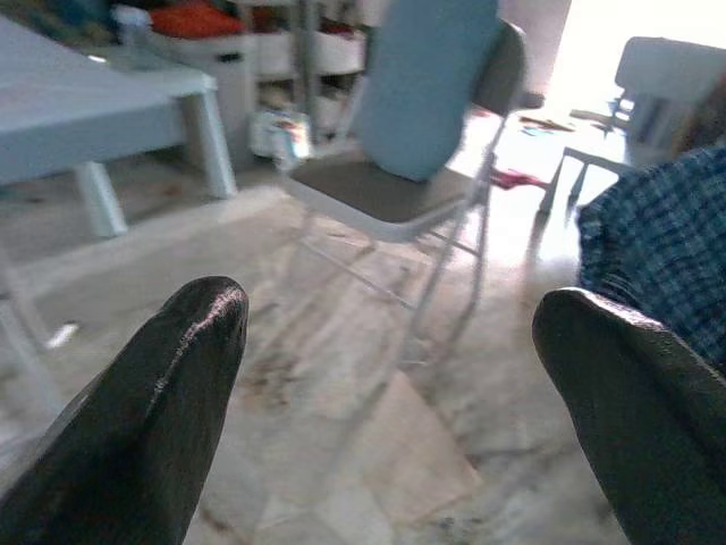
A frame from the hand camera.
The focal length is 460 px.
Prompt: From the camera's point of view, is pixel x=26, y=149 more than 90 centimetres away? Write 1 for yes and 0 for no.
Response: 0

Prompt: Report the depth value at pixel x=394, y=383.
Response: 107.4 centimetres

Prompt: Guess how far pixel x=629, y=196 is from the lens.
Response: 42.6 centimetres

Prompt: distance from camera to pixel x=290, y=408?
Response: 100.6 centimetres

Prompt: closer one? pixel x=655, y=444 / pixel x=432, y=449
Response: pixel x=655, y=444

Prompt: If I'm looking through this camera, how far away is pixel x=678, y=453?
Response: 6.3 centimetres

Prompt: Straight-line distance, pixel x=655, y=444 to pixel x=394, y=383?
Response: 103.3 centimetres

